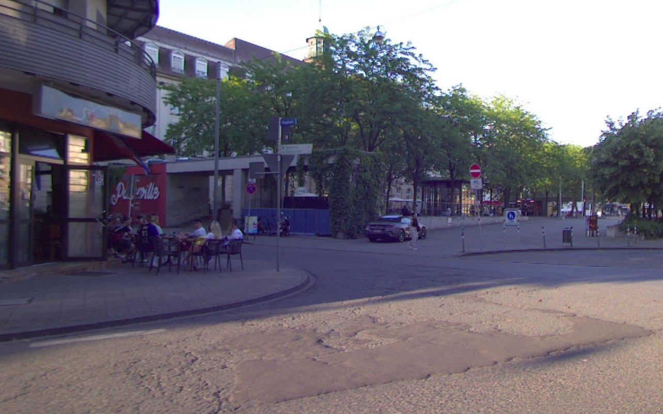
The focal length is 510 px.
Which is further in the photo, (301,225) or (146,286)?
(301,225)

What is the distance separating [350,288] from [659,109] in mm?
28501

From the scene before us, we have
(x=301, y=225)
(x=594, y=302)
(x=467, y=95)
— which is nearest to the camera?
(x=594, y=302)

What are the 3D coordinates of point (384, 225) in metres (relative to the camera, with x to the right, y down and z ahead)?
(2.82, 0.93, 26.24)

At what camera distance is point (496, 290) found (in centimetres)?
911

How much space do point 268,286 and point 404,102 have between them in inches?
1029

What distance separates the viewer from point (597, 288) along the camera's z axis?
8.94 metres

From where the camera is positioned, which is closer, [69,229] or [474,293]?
[474,293]

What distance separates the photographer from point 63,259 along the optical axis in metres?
12.2

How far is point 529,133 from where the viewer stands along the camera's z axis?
54.0 m

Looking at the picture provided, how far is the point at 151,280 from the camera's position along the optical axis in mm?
10375

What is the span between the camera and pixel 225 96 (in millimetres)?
47171

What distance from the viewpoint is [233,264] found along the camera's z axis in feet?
44.0

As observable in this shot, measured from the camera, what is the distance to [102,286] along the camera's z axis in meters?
9.51

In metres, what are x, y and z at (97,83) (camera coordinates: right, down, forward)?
(-4.83, -2.48, 11.07)

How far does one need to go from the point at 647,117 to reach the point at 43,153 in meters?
31.9

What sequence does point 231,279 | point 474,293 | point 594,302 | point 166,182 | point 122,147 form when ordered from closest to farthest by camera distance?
point 594,302
point 474,293
point 231,279
point 122,147
point 166,182

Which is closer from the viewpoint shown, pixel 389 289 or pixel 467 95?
pixel 389 289

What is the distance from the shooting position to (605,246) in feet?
69.9

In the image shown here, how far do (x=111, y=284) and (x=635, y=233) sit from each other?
27426 mm

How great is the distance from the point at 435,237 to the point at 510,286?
54.9ft

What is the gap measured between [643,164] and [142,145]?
993 inches

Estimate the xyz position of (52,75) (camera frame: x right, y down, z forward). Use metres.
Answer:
(-5.40, -2.48, 10.50)
